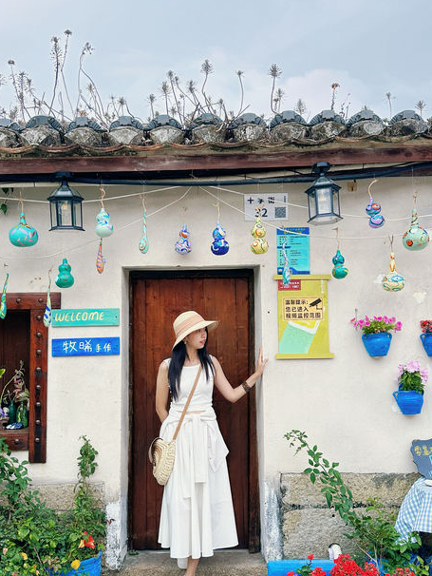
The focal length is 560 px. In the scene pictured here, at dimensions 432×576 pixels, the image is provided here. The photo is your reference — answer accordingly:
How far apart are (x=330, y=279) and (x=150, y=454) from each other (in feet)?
6.58

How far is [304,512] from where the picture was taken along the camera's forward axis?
434 centimetres

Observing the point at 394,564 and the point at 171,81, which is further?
the point at 171,81

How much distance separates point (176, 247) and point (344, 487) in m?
2.21

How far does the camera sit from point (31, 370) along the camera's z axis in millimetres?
4477

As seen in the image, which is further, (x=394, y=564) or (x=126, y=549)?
(x=126, y=549)

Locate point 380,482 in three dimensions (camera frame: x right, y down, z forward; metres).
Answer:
(1.30, 1.54, 4.38)

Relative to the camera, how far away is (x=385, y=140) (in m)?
4.17

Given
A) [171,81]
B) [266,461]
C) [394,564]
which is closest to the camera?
[394,564]

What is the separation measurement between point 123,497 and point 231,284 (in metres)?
2.00

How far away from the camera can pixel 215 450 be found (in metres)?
4.17

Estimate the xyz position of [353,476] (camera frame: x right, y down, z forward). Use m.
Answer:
(1.09, 1.49, 4.38)

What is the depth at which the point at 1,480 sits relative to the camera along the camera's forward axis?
13.6 ft

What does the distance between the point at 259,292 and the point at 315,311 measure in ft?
1.58

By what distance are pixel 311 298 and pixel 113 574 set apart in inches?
106

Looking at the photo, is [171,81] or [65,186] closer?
[65,186]

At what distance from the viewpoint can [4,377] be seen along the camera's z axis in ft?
16.1

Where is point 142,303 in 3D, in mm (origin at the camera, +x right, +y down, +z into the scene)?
(-638, 137, 4845)

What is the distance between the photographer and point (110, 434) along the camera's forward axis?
443 centimetres

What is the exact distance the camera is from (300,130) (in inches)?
165

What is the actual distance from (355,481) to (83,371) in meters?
2.35

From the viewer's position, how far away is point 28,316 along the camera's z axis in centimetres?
500

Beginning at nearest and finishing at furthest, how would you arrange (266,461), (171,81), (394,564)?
(394,564)
(266,461)
(171,81)
